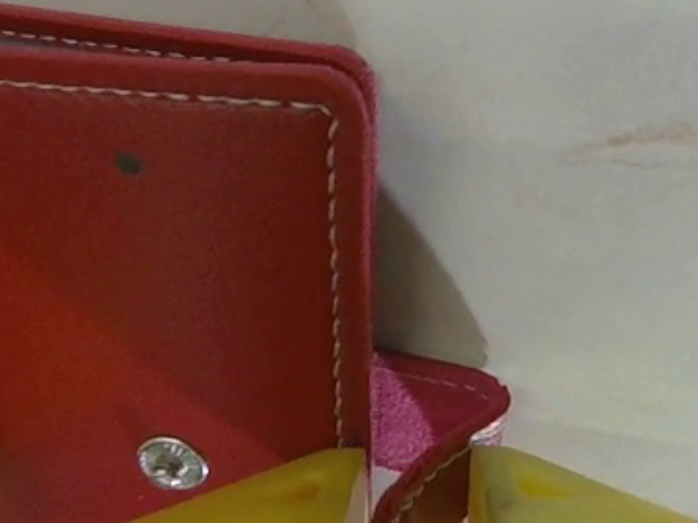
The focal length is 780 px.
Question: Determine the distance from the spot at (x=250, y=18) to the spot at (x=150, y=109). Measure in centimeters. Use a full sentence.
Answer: The vector from the spot at (x=250, y=18) to the spot at (x=150, y=109) has a length of 1.7 centimeters.

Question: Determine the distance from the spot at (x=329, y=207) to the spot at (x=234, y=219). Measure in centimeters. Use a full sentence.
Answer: The vector from the spot at (x=329, y=207) to the spot at (x=234, y=219) has a length of 1.0 centimeters.

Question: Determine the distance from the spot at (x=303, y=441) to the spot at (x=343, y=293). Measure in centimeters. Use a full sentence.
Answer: The vector from the spot at (x=303, y=441) to the spot at (x=343, y=293) has a length of 2.2 centimeters.

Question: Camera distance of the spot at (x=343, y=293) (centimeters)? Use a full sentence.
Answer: Along the camera's viewing axis, the spot at (x=343, y=293) is 8.2 centimeters out.

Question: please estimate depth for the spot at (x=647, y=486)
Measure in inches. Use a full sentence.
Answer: The spot at (x=647, y=486) lies at roughly 3.9 inches from the camera.

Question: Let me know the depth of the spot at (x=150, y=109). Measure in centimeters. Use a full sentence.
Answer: Relative to the camera, the spot at (x=150, y=109) sits at a depth of 7.6 centimeters.

